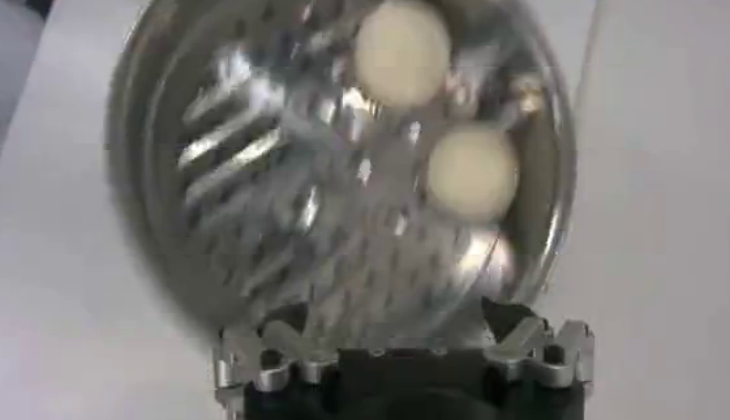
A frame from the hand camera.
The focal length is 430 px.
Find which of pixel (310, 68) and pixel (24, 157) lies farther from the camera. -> Pixel (24, 157).
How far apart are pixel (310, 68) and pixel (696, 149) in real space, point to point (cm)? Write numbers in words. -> Sixty-one centimetres.
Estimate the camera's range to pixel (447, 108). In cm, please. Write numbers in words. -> Thirty-five centimetres.
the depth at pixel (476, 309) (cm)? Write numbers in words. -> Thirty-one centimetres.
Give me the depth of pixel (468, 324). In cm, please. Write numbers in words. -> Thirty centimetres.
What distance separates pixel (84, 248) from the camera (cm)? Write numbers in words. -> Forty-one centimetres.
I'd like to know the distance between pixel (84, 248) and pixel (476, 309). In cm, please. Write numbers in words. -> Thirty-six centimetres.
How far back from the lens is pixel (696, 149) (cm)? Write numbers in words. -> Sixty-one centimetres.
